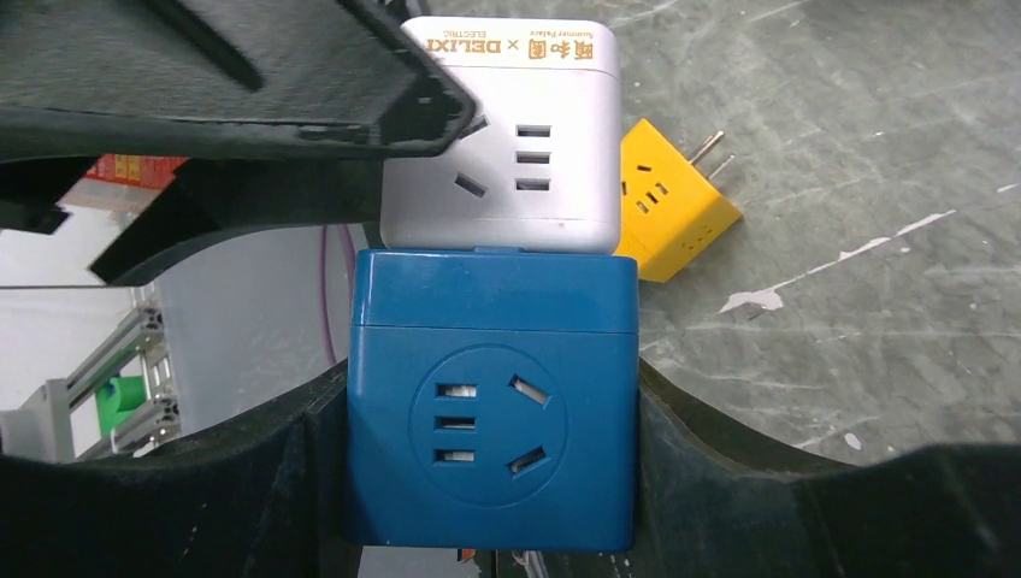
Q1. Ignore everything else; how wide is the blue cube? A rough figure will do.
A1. Approximately 6 centimeters.

